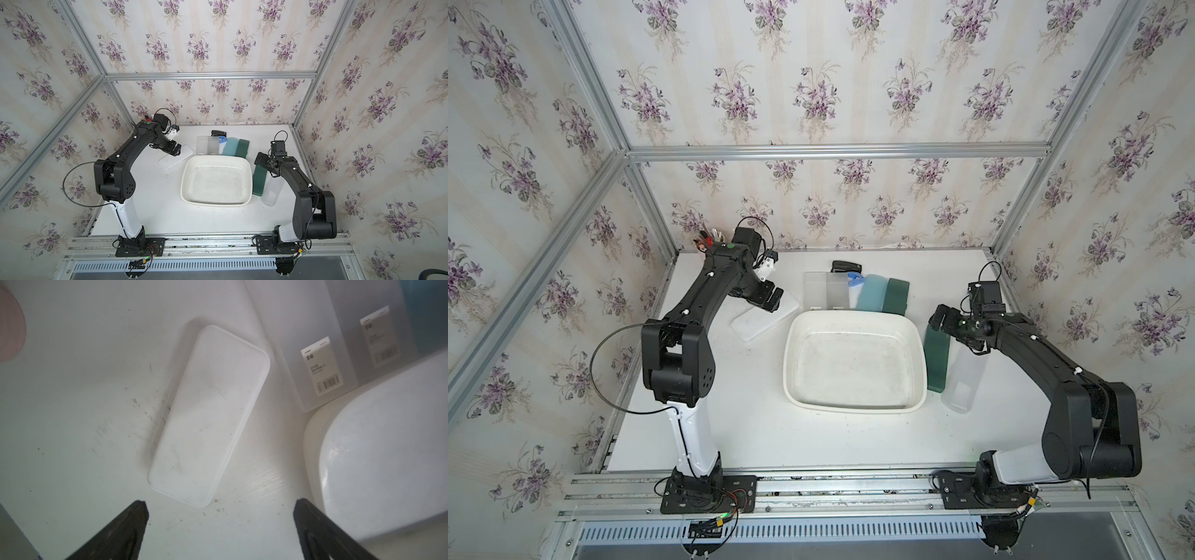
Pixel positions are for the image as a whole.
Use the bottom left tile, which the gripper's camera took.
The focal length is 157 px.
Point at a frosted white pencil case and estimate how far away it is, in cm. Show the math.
Position in the image: (208, 416)
Edges: (172, 498), (240, 338)
Size in pixels = √((240 - 172)² + (498 - 338)²) = 174 px
Actual size ≈ 20.1 cm
Depth = focal length × actual size / size in pixels = 157 × 20.1 / 174 = 18.1 cm
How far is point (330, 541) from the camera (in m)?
0.07
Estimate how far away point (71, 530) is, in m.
0.24
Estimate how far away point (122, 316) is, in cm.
19.7
